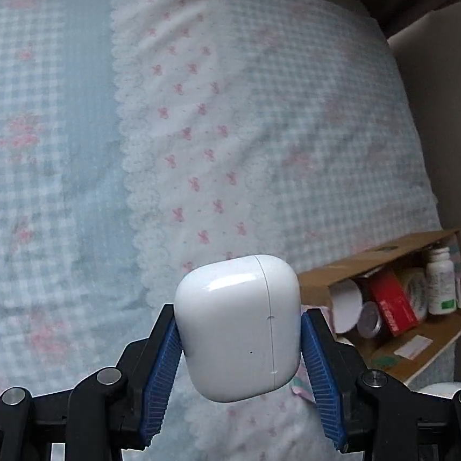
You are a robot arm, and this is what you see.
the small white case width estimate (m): 0.04
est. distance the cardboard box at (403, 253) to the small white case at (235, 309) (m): 0.35
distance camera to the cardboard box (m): 0.39
